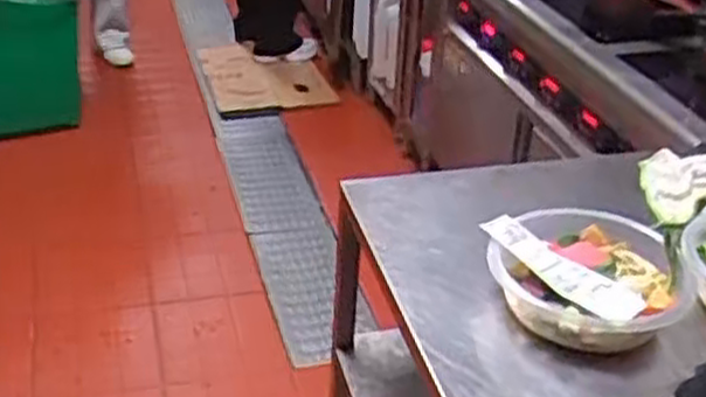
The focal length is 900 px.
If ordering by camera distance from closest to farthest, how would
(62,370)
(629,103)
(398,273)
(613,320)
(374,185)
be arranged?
(613,320) → (398,273) → (374,185) → (629,103) → (62,370)

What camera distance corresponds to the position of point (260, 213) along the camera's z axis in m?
2.833

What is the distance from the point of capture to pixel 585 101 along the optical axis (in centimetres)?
183.9

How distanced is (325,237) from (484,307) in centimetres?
171.5

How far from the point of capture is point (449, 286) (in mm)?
1136

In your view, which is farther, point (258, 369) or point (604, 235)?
point (258, 369)

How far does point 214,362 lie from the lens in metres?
2.176

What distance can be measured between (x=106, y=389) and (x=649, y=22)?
4.582ft

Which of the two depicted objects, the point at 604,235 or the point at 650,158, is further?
the point at 650,158

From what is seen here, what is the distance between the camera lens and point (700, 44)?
1.816 meters

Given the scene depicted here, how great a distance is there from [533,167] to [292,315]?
1.170 m

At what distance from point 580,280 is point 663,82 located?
0.879 m

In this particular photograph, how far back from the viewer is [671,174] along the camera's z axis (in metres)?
1.370

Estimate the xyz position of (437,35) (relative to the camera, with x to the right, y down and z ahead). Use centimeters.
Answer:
(24.7, -48.0, 268.8)

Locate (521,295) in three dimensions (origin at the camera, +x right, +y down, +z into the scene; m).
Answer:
(0.192, 0.112, 1.059)

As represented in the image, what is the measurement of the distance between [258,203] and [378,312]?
143.4 centimetres

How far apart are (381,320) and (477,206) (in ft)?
1.070

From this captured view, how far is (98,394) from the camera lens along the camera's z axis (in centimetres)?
201.1

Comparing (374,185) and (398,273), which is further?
(374,185)

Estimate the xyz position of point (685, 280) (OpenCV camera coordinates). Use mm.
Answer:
(380, 95, 1082)

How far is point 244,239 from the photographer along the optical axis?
106.25 inches

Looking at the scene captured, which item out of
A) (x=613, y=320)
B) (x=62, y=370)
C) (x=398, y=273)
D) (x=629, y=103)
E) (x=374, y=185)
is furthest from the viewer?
(x=62, y=370)

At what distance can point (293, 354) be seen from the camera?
2.283m
